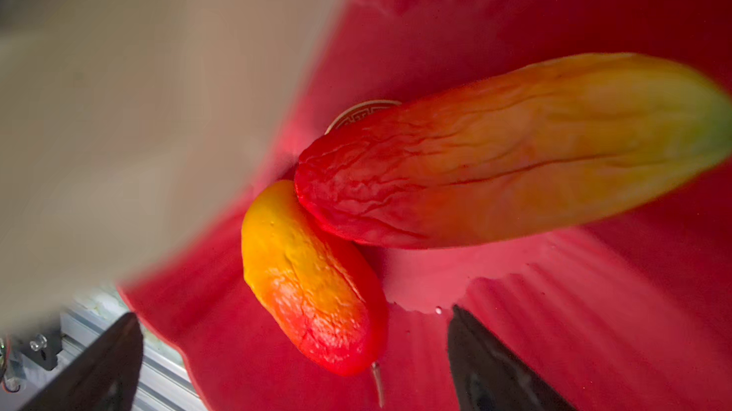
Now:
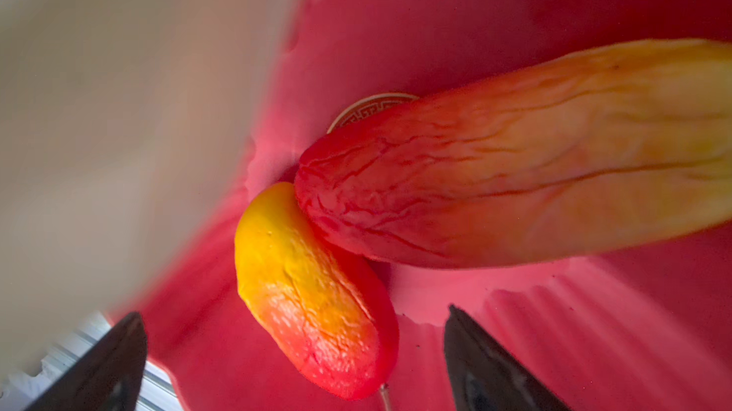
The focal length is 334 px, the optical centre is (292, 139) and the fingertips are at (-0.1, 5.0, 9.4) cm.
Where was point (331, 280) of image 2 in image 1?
[326, 265]
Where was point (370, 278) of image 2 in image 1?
[360, 263]
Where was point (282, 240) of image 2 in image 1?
[283, 229]
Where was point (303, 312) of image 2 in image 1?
[302, 293]
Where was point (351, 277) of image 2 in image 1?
[343, 262]
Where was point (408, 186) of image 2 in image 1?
[388, 177]
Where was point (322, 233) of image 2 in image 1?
[318, 222]
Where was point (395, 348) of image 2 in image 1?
[385, 330]
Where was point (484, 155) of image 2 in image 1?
[450, 149]
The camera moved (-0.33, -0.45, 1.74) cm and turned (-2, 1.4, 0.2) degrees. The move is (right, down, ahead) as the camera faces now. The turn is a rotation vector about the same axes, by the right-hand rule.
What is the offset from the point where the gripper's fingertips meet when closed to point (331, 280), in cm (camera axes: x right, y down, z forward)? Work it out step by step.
Match in image 1: (326, 265)
Lens distortion: small
Corrected for the turn = (326, 265) rotated by (2, -1.4, -0.2) degrees = (318, 251)
Shift in y = 251 - 280 = -29 px
Pixels from centre = 251 - 139 = 112 px
Depth = (focal length * move down - pixels from centre * move ahead) / shift = (334 * (-0.45) - 112 * 1.74) / (-29) = (-150.3 - 194.88) / (-29) = -345.18 / (-29) = 11.9 cm
Right of the camera ≈ 1.4 cm
Down from the camera ≈ 4.8 cm
Offset = (right, down, depth) - fingertips = (1.4, 4.8, 11.9) - (-0.1, 5.0, 9.4) = (1.5, -0.2, 2.5) cm
Between the fingers? no
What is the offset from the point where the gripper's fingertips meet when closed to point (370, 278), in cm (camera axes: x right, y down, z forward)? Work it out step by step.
Match in image 1: (360, 263)
Lens distortion: small
Corrected for the turn = (360, 263) rotated by (2, -1.4, -0.2) degrees = (351, 249)
Shift in y = 249 - 278 = -29 px
Pixels from centre = 249 - 139 = 110 px
Depth = (focal length * move down - pixels from centre * move ahead) / shift = (334 * (-0.45) - 110 * 1.74) / (-29) = (-150.3 - 191.4) / (-29) = -341.7 / (-29) = 11.8 cm
Right of the camera ≈ 2.8 cm
Down from the camera ≈ 4.6 cm
Offset = (right, down, depth) - fingertips = (2.8, 4.6, 11.8) - (-0.1, 5.0, 9.4) = (2.9, -0.4, 2.4) cm
Between the fingers? no
